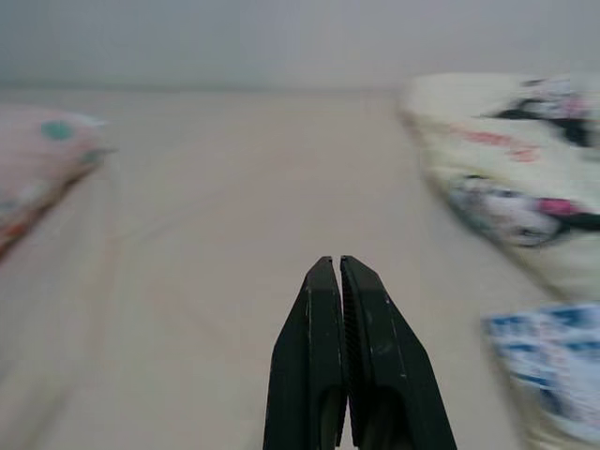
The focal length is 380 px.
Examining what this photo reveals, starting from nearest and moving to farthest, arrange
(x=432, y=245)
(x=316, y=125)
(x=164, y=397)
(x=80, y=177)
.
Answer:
(x=164, y=397) < (x=432, y=245) < (x=80, y=177) < (x=316, y=125)

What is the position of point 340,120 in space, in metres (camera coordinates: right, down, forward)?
(0.084, -0.216, 0.817)

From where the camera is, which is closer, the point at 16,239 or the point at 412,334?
the point at 412,334

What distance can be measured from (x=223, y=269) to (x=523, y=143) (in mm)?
513

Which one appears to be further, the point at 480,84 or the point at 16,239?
the point at 480,84

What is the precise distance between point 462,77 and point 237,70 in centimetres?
51.0

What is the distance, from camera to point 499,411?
36.9 cm

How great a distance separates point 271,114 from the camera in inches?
33.02

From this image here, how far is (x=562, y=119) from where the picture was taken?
0.674 meters

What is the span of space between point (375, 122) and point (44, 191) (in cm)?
61.5

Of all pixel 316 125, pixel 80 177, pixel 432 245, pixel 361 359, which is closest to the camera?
pixel 361 359

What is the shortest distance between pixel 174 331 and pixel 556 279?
45.4cm

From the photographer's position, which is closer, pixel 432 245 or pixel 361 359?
pixel 361 359

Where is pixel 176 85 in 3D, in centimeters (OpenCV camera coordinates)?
(-31.1, -33.7, 94.4)

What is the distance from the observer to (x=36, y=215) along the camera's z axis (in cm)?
56.8

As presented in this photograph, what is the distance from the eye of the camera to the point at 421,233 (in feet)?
1.805

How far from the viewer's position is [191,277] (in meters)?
0.502

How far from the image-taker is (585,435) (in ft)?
1.065

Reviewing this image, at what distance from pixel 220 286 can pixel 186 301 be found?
1.81 inches

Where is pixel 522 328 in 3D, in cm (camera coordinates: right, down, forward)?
(24.0, 11.7, 41.1)

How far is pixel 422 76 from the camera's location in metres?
0.840

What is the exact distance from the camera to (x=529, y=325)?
0.412 meters

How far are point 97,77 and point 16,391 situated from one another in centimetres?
79.9
